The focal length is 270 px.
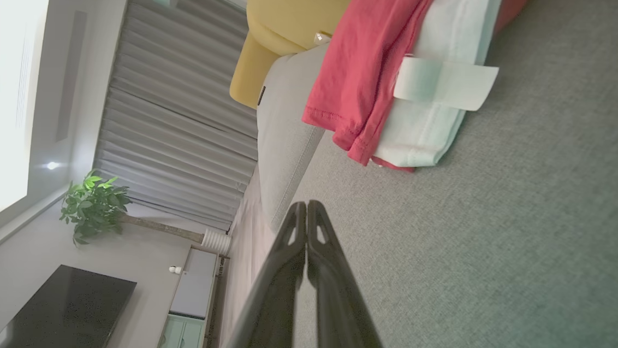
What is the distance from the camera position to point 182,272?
2.687 meters

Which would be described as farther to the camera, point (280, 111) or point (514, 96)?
point (280, 111)

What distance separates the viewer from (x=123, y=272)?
110.42 inches

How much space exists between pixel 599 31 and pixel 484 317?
14.4 cm

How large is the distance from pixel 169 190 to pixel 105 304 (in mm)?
1917

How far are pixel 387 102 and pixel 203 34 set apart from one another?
3.823 meters

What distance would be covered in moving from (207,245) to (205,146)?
138.8 cm

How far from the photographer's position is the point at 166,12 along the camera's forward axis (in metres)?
3.206

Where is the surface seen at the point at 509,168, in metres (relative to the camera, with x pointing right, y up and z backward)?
(0.103, 0.003, -0.139)

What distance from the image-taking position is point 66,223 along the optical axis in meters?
3.055

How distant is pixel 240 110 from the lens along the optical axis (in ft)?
12.267

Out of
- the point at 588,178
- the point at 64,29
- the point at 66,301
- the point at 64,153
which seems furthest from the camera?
the point at 64,153

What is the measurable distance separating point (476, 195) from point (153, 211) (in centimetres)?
458.4

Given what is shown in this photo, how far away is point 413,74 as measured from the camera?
17.6 centimetres

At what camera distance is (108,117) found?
3.485m

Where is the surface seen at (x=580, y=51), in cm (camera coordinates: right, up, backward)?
(13.0, 5.9, -12.7)

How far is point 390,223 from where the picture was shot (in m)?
0.198

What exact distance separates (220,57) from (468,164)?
3831 millimetres

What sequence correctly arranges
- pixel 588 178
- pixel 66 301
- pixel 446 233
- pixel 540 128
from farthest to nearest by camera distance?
pixel 66 301
pixel 446 233
pixel 540 128
pixel 588 178

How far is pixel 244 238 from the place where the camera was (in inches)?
113.14

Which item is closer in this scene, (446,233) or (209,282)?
(446,233)

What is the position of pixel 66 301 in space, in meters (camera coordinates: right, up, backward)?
(-2.115, -1.108, -2.177)

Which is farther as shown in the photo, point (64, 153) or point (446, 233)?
point (64, 153)
